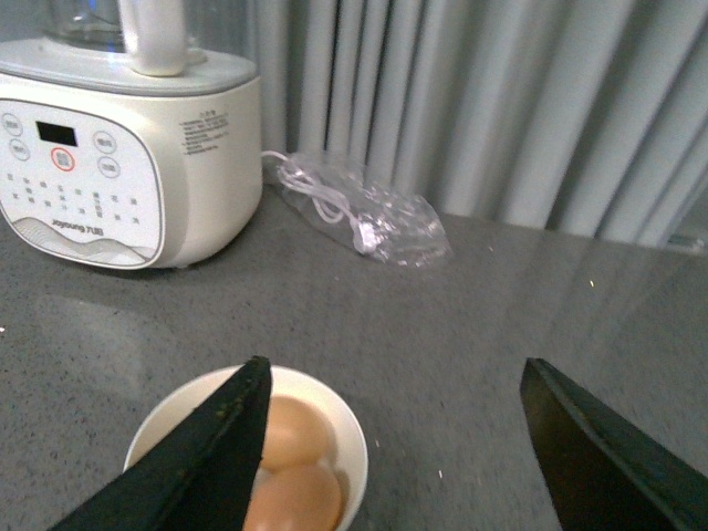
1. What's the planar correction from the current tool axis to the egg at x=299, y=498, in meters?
Shift 0.035 meters left and 0.128 meters down.
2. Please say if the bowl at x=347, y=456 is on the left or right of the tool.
Going by the photo, left.
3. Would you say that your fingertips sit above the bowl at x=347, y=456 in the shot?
Yes.
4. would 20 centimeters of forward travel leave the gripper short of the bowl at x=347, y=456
No
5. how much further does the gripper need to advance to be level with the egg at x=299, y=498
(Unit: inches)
About 2.0 inches, forward only.
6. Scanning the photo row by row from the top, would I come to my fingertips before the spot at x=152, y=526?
Yes.
